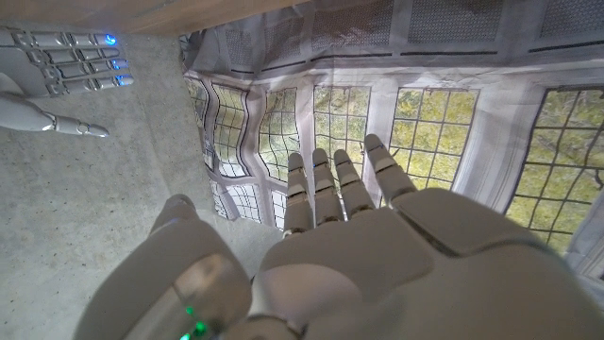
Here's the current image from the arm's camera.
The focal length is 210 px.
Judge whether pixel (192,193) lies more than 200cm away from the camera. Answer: No
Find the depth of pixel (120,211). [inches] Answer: 33.3
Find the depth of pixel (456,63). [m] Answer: 0.464
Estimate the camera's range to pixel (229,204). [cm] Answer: 115.2
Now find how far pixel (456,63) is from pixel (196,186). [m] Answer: 1.141
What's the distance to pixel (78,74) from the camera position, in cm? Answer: 34.2
